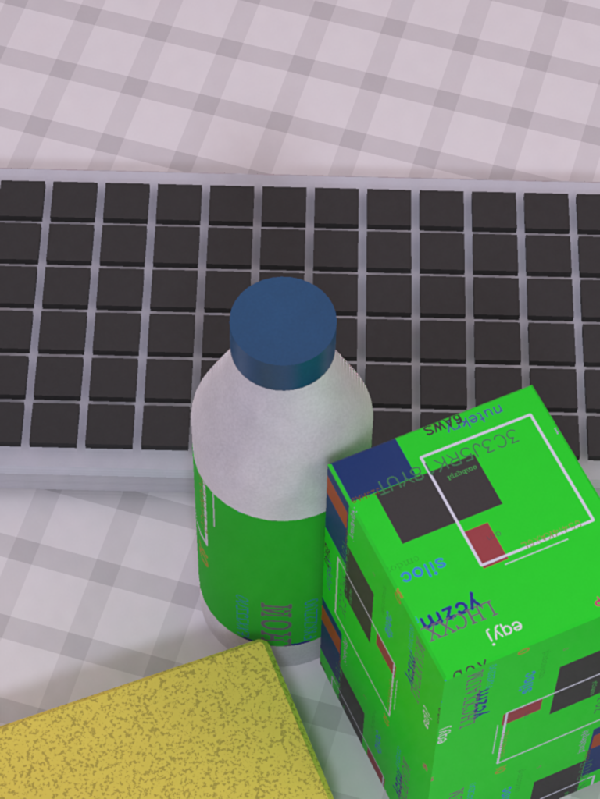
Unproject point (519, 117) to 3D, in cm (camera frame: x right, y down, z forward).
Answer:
(8.3, -10.7, 94.4)

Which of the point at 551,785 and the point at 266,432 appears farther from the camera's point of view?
the point at 551,785

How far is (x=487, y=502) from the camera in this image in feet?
2.312

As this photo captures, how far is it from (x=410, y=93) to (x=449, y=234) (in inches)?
3.20

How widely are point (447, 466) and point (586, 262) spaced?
199mm

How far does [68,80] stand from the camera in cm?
95.1

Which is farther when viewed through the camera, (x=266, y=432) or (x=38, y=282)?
(x=38, y=282)

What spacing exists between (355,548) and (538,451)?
0.060 meters

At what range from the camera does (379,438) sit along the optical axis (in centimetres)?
84.8

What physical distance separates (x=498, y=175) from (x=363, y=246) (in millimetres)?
68

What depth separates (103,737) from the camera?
773 millimetres

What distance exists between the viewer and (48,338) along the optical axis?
0.868 m

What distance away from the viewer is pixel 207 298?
34.55 inches

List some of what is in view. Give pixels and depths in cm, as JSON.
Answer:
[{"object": "bottle", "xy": [272, 466], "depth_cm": 71.8}]

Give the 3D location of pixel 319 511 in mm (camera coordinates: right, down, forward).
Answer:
(6, 33, 737)

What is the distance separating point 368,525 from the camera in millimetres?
700

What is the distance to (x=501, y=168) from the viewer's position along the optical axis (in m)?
0.931

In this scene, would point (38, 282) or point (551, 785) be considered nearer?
point (551, 785)
